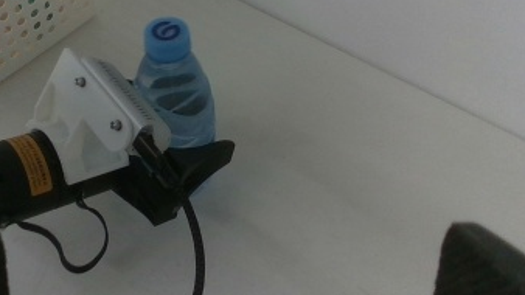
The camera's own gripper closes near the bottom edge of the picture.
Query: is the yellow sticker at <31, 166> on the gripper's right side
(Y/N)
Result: N.
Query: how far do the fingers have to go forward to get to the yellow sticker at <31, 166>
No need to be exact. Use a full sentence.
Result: The approach-axis offset between the TCP and the yellow sticker at <31, 166> is 12 inches.
